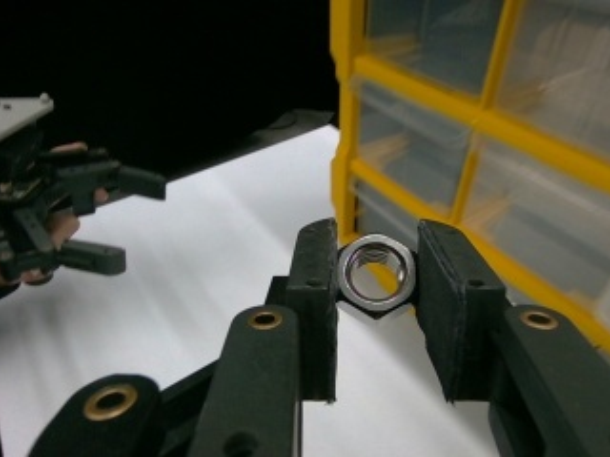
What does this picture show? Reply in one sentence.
A black gripper holds a metal hex nut between its fingers above a white surface, with a yellow-framed unit of clear drawers behind it and another gripper at the left.
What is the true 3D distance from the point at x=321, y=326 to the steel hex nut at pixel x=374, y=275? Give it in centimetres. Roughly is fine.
36 centimetres.
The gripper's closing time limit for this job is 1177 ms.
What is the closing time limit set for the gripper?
1177 ms
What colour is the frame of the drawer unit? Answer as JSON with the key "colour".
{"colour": "yellow"}
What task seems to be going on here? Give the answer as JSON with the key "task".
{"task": "handling a small piece of hardware with a gripper, perhaps to sort it into or take it from a storage unit"}
